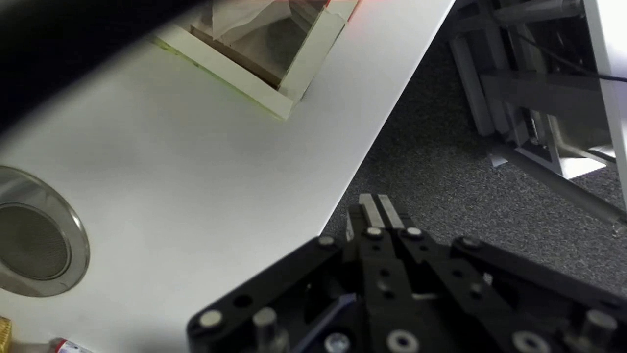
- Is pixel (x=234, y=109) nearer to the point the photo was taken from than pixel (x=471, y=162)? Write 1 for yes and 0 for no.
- 1
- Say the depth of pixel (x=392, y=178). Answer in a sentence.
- It's roughly 146.3cm from the lens.
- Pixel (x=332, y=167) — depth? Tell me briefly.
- 43.9cm or so.
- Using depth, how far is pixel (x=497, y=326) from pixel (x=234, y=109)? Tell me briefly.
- Roughly 39.1cm.
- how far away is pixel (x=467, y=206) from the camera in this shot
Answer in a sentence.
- The depth is 149.2cm.
